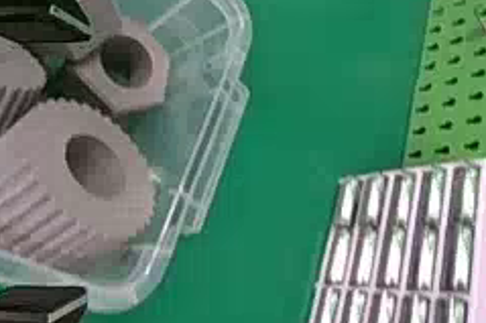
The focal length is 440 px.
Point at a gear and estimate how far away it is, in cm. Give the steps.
Position in the image: (62, 175)
Edge pixels: (3, 137), (117, 250)
Size in the image = √((117 - 3)² + (250 - 137)²) = 161 px
Physical size ≈ 9.7 cm
Depth = focal length · physical size / size in the image = 440 · 9.7 / 161 = 26.5 cm
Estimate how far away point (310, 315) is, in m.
0.586
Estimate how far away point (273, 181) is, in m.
0.581
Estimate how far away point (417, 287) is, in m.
0.493
